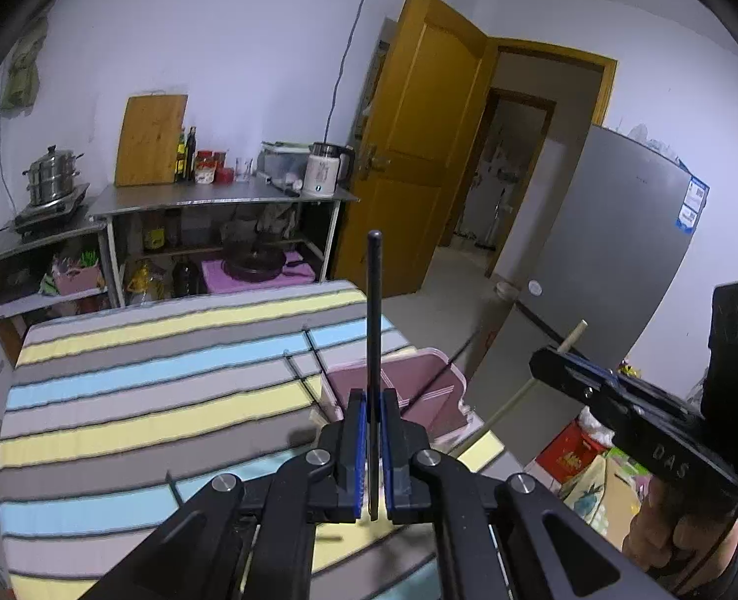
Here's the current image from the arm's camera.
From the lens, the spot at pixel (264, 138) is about 1.38 m away.
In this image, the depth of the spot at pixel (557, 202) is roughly 2.32 m.
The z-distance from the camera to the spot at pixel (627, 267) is 0.73 m.
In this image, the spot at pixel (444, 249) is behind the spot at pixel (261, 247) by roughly 2.03 m.
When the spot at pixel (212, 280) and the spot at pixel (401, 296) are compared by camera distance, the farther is the spot at pixel (401, 296).
